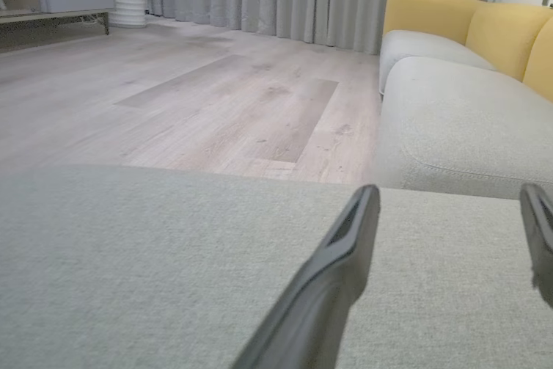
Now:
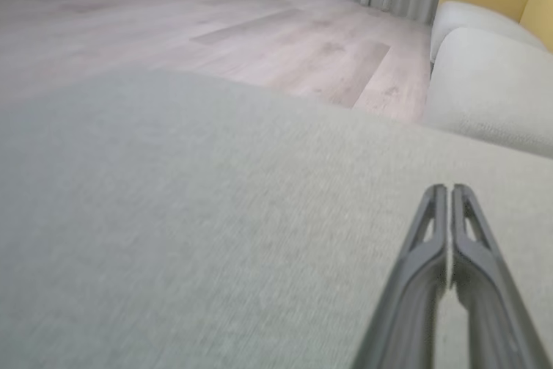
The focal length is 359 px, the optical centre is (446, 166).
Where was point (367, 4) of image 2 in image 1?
[310, 42]
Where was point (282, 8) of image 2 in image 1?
[220, 56]
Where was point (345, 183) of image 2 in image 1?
[248, 303]
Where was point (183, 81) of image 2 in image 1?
[58, 182]
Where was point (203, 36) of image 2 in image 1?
[131, 97]
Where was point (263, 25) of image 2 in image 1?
[199, 77]
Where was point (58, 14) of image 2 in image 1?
out of view
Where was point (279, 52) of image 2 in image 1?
[218, 104]
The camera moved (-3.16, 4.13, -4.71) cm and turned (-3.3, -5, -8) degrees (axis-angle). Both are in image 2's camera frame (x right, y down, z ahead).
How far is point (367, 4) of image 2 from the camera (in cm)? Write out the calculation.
In image 1: (310, 42)
Lens distortion: small
With the camera's turn undone = (310, 42) rotated by (3.3, 5, 8) degrees = (362, 6)
Shift in x = 362 - 367 = -5 px, too small to triangulate
Depth by eye ≈ 341.3 cm
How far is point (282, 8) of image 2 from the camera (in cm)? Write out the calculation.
In image 1: (220, 56)
Lens distortion: small
With the camera's turn undone = (220, 56) rotated by (3.3, 5, 8) degrees = (275, 11)
Shift in x = 275 - 282 = -7 px, too small to triangulate
Depth by eye ≈ 234.3 cm
